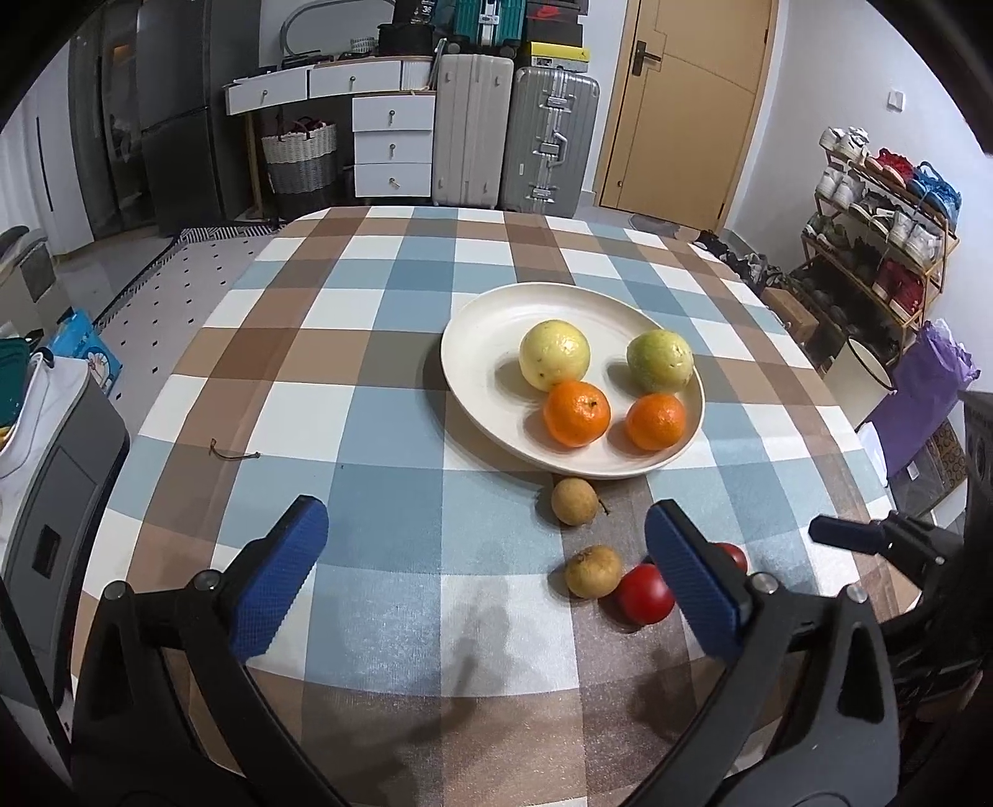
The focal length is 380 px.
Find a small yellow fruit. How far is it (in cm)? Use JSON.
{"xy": [594, 570], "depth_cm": 16.1}
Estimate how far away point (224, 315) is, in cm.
30.9
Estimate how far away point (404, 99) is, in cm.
129.8
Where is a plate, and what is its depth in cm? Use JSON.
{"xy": [481, 340], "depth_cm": 29.7}
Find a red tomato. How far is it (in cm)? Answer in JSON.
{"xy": [646, 601], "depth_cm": 15.0}
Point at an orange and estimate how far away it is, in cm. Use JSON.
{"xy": [577, 410], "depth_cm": 21.9}
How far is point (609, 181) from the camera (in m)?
2.156
